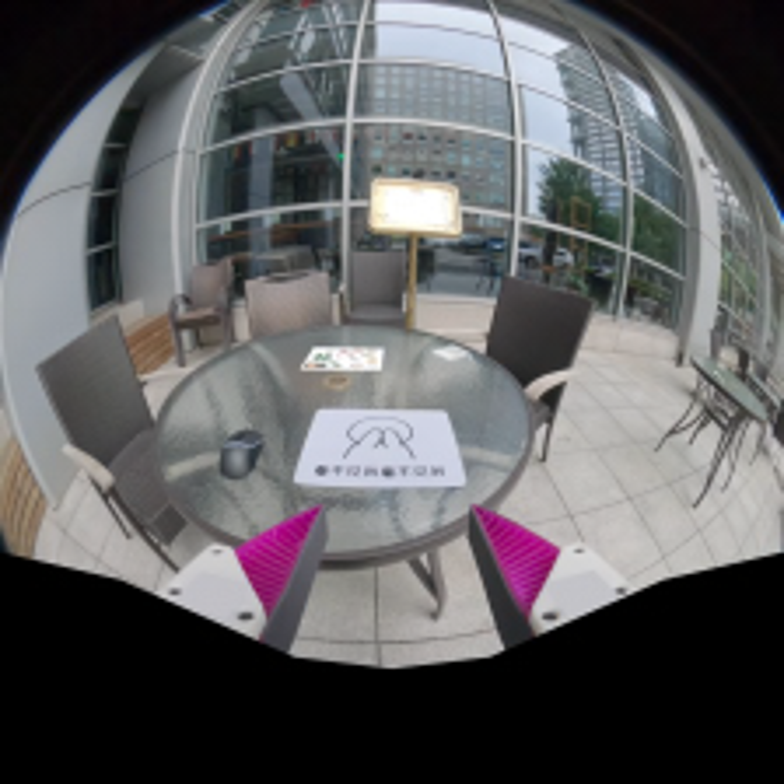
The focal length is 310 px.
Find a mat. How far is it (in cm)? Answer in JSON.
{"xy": [379, 442], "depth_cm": 53.2}
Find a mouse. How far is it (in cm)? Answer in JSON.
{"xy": [239, 456], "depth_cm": 44.4}
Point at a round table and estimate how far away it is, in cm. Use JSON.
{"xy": [474, 393], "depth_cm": 69.5}
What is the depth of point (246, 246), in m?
2.89
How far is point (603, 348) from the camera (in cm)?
329.2
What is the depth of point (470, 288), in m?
3.18
